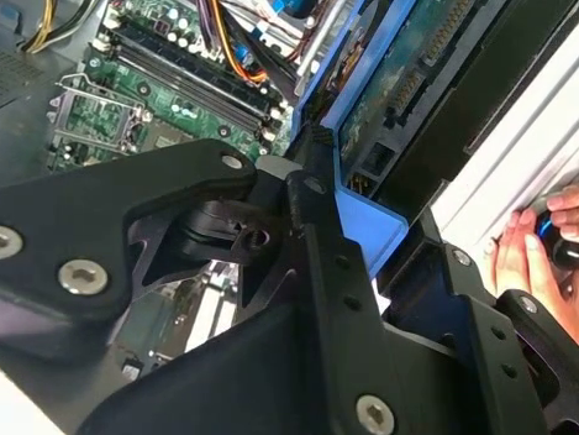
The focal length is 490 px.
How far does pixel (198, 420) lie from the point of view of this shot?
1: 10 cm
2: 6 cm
2
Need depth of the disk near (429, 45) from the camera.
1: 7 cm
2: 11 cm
2
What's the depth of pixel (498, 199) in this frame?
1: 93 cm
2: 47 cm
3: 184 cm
2
